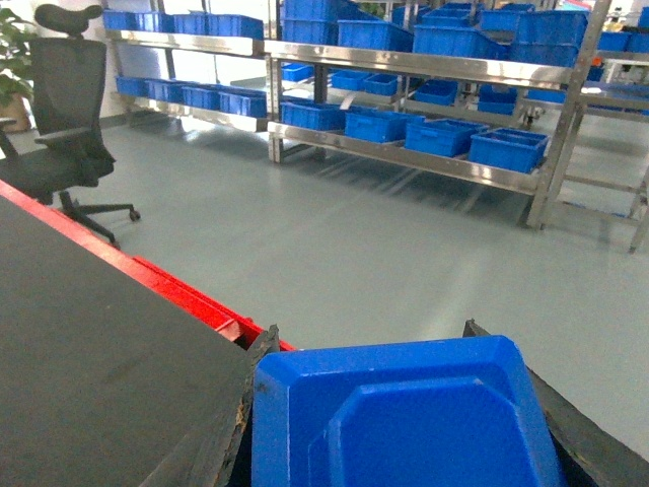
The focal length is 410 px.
Question: Locate the black belt table and estimate the distance from the camera (centimeters).
Answer: (102, 346), 45 cm

Question: How far is the surface at (343, 468) located from the surface at (80, 381)? Report lengths in centimeters. Roughly is fine. Number only.
Answer: 44

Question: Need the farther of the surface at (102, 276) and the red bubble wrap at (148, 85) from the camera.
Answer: can't see any red bubble wrap

Question: The surface at (122, 434) and the surface at (170, 365): how much farther off is the second one? Report lengths in centimeters. Roughly is fine. Number only.
Answer: 7

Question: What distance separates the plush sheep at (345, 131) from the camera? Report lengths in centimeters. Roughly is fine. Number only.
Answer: plush sheep not visible

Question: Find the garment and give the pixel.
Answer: garment not found

